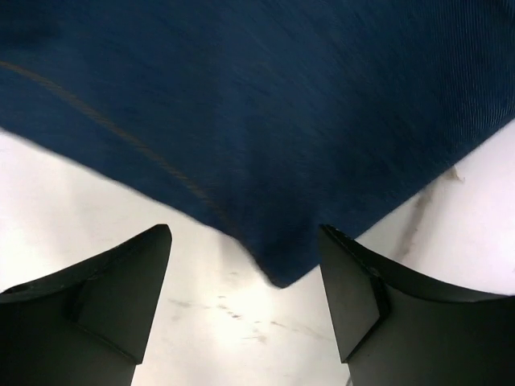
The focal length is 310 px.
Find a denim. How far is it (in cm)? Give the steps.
Position in the image: (272, 118)
Opposite edges: (37, 143), (480, 143)
Size in the image = 480 − 37 = 443 px
Actual size ≈ 24.5 cm
Distance = focal length × actual size / size in the image = 310 × 24.5 / 443 = 17.1 cm
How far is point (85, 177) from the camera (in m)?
0.199
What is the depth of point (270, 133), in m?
0.171
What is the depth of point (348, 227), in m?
0.196
